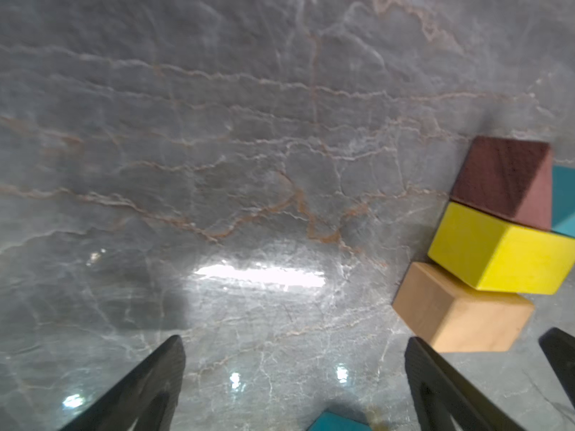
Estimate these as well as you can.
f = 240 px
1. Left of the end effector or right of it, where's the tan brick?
right
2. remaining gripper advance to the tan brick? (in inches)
approx. 0.6in
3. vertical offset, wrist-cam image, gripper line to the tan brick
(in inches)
up 0.2in
